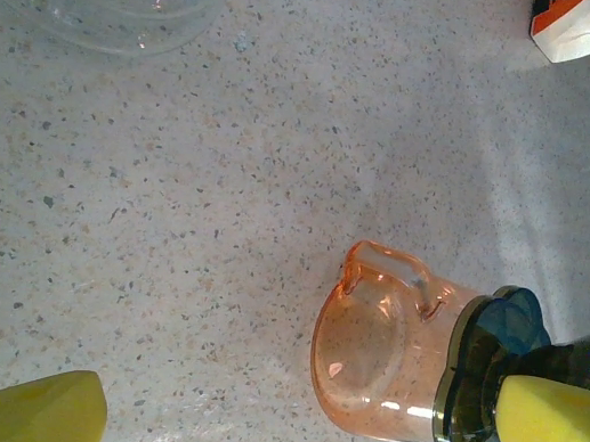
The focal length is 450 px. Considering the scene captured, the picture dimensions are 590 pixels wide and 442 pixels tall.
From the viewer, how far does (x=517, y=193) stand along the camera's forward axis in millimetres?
403

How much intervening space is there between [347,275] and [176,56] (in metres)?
0.129

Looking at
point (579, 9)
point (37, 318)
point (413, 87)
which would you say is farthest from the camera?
point (579, 9)

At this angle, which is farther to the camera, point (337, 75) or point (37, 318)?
point (337, 75)

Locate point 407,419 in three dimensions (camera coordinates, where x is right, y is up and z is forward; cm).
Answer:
(5.1, -9.0, 19.7)

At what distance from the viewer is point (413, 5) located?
1.005 feet

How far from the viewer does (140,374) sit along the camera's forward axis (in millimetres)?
190

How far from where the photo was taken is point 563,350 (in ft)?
0.568

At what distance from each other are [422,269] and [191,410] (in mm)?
125

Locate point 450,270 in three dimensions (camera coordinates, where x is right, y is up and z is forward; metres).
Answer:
(0.118, -0.038, 0.337)

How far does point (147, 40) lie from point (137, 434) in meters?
0.170

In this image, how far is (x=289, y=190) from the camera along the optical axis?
0.240m

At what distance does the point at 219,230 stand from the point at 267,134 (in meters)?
0.056

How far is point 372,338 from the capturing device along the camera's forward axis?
0.725 ft

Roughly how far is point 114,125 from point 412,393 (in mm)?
172

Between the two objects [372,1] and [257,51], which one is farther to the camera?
[372,1]

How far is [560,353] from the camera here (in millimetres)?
172

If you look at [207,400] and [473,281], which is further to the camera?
[473,281]

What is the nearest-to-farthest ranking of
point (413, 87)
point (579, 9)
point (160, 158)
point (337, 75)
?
point (160, 158) → point (337, 75) → point (413, 87) → point (579, 9)

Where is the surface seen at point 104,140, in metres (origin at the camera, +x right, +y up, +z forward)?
(-0.078, 0.033, 0.181)

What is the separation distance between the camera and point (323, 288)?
0.256m

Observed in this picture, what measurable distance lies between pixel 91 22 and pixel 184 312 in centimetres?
12.8

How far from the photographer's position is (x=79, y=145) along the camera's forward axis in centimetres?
17.5
